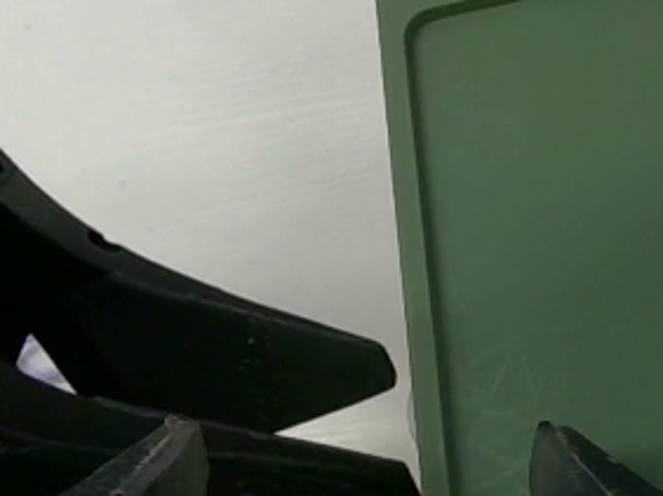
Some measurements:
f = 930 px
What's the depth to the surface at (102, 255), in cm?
Around 22.8 centimeters

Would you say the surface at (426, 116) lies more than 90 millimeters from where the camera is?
Yep

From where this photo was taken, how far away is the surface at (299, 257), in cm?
Around 43.3 centimeters

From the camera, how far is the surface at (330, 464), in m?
Around 0.189 meters

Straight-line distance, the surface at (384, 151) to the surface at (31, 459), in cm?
Around 29.2 centimeters

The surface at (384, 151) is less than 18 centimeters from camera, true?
Nope

